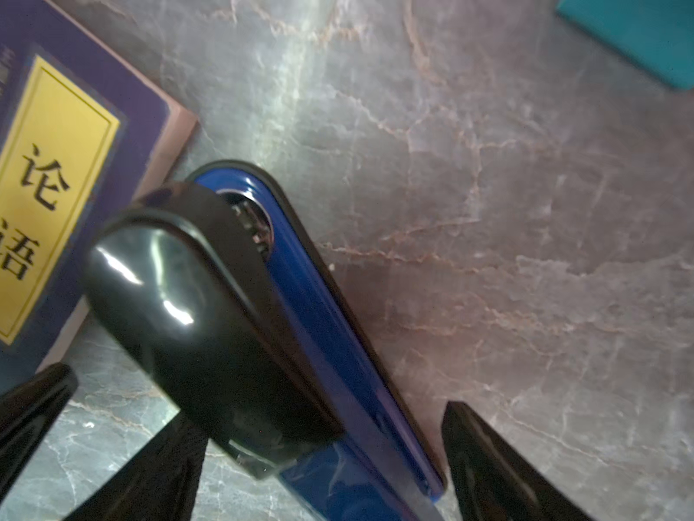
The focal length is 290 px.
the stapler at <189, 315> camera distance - 0.05 meters
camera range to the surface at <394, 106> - 0.10 meters
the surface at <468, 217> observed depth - 0.11 meters
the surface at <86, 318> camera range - 0.11 meters
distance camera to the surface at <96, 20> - 0.09 meters
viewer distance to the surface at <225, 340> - 0.05 meters
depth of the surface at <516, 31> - 0.10 meters
